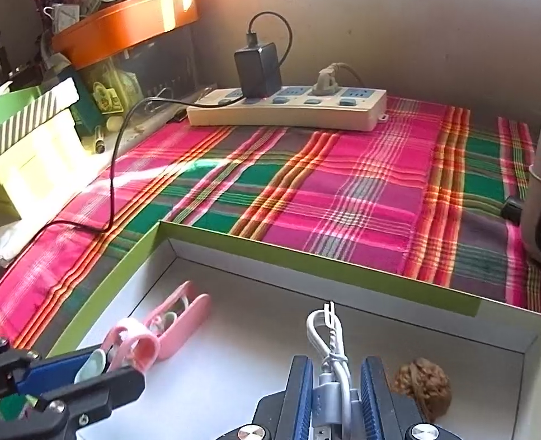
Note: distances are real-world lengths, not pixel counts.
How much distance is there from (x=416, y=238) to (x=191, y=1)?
0.538 metres

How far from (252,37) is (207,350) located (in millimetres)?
363

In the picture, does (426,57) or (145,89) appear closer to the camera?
(426,57)

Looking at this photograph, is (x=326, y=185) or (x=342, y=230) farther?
(x=326, y=185)

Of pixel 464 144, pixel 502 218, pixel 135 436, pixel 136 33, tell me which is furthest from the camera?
pixel 136 33

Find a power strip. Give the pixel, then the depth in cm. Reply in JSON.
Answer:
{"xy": [288, 108], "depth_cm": 37.6}

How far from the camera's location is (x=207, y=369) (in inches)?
6.73

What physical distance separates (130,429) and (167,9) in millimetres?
555

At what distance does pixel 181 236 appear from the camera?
8.82 inches

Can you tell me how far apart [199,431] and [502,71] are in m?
0.494

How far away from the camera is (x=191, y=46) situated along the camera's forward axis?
0.571 m

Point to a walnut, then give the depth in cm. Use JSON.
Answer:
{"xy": [422, 381], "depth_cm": 11.9}

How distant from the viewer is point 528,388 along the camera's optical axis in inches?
4.32

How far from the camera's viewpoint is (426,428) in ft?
0.221

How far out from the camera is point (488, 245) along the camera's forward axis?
0.196m

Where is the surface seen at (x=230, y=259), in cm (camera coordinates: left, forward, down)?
(2.5, 21.1, 2.4)

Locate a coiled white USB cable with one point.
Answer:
[333, 387]

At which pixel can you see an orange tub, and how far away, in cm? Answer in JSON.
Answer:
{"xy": [128, 19], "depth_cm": 42.2}

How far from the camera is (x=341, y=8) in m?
0.431

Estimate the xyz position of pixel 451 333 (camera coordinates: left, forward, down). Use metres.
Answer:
(-0.091, 0.150, 0.056)

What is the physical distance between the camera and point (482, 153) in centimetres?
28.7
